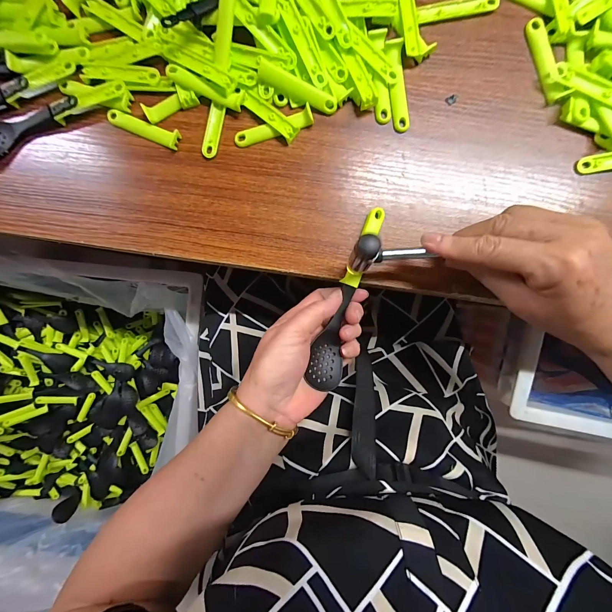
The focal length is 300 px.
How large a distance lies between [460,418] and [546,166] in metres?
0.296

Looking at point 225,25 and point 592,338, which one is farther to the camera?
point 225,25

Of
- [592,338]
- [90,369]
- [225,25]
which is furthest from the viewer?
[90,369]

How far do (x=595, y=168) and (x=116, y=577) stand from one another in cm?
52.8

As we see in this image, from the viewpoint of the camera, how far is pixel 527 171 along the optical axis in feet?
0.920

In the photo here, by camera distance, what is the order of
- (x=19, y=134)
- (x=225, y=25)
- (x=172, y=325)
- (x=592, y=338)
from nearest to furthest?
(x=592, y=338) → (x=225, y=25) → (x=19, y=134) → (x=172, y=325)

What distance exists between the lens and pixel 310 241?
0.291 metres

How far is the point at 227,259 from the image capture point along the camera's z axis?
29.7cm

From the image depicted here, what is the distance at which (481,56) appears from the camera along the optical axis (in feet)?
0.907

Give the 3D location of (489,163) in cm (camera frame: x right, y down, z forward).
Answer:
(17.2, -13.4, 28.1)

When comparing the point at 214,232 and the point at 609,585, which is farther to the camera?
the point at 214,232

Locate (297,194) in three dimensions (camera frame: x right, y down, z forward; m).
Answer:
(-0.008, -0.108, 0.290)

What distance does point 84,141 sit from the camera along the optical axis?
11.82 inches

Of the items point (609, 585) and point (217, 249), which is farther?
point (217, 249)

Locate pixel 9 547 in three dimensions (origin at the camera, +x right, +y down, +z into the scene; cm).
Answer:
(-60.0, 48.8, 60.6)

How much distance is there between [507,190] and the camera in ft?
0.924

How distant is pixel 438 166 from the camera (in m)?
0.283

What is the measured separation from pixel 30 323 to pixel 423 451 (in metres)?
0.828

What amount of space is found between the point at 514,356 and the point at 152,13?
0.670 m

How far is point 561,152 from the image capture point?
10.98 inches

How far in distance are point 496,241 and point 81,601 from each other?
40.8 cm

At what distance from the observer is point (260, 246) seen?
0.963 ft

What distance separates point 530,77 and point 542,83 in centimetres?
1.3
